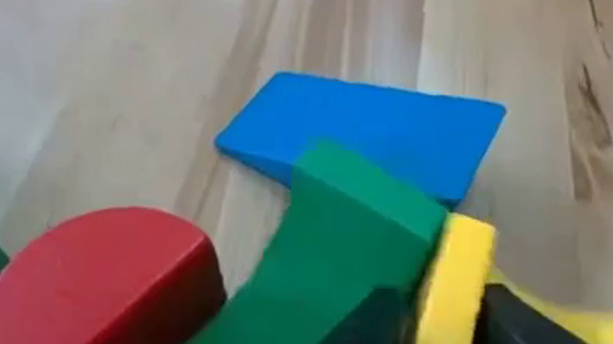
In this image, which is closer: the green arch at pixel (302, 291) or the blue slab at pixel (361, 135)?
green arch
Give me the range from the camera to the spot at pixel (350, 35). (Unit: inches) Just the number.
6.5
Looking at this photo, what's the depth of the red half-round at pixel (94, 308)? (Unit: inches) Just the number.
3.5
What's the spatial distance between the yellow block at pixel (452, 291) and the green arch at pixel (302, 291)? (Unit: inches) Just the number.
1.1
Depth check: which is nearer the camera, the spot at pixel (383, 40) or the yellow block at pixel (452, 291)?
yellow block at pixel (452, 291)
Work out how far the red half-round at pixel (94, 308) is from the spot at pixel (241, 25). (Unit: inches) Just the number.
4.0
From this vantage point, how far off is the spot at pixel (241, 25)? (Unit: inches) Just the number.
6.6
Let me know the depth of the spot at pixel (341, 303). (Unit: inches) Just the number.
4.0
